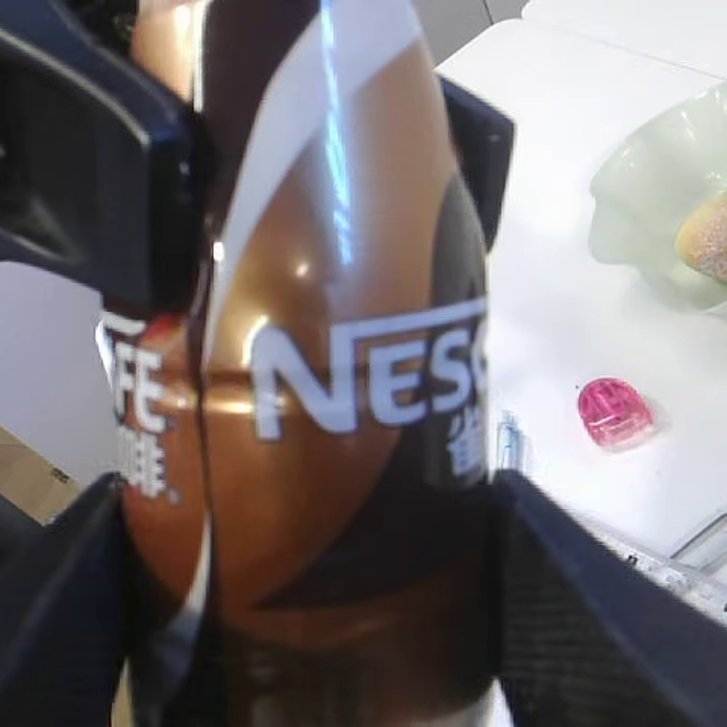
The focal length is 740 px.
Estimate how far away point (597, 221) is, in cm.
52.0
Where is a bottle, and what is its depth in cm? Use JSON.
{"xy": [300, 409], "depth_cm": 8.6}
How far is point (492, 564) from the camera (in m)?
0.108
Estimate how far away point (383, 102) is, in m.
0.086
